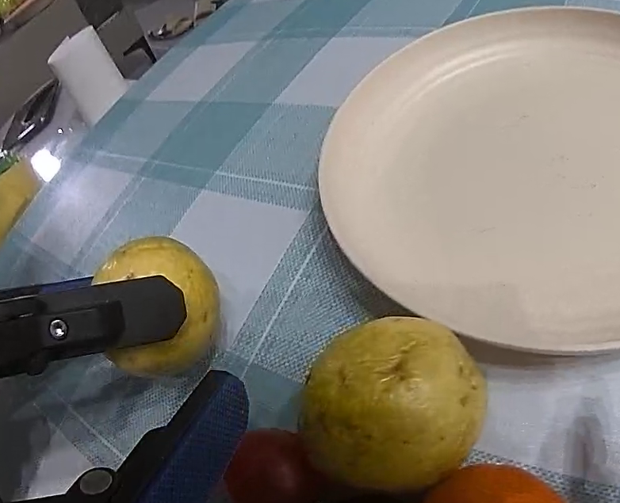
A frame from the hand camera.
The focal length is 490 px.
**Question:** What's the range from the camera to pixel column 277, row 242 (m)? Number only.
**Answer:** 0.219

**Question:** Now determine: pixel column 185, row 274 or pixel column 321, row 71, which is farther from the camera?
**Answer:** pixel column 321, row 71

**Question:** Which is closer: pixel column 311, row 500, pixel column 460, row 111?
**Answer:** pixel column 311, row 500

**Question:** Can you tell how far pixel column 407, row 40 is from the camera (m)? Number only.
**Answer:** 0.287

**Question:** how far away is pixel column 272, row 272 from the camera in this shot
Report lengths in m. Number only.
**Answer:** 0.210

